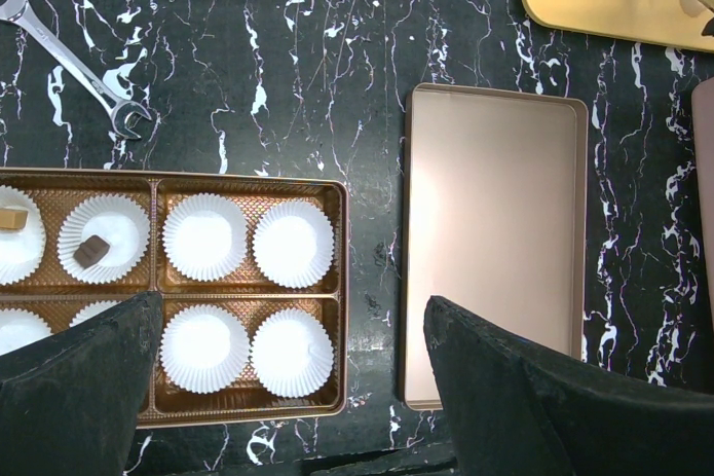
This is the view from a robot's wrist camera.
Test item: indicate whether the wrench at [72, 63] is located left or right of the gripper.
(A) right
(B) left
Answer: B
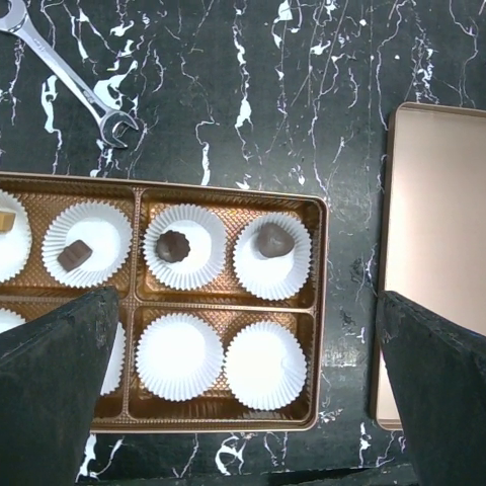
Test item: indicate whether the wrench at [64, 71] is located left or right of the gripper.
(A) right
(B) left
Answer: B
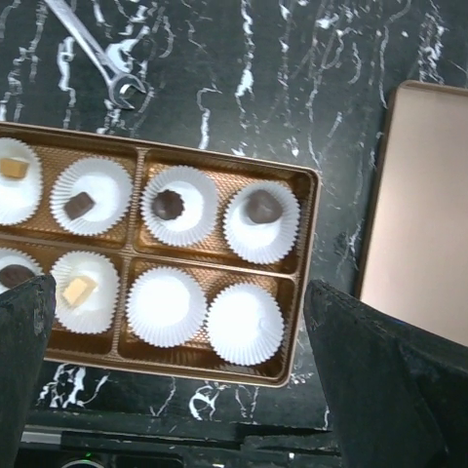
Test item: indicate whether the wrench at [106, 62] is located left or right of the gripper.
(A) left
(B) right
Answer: A
